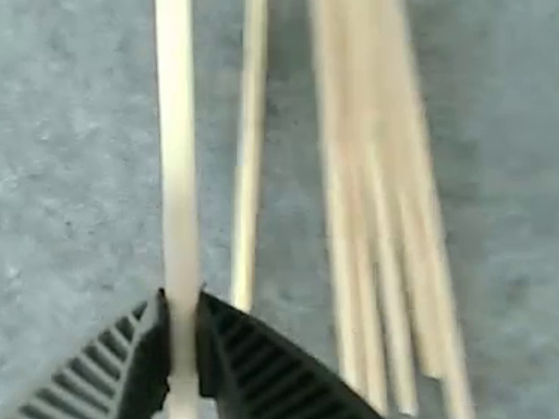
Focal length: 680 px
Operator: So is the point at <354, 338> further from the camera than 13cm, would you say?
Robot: yes
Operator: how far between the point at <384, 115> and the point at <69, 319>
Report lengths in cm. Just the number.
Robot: 12.0
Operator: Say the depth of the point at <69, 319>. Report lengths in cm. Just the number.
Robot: 21.7
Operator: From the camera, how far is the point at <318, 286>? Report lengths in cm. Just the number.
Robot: 21.3
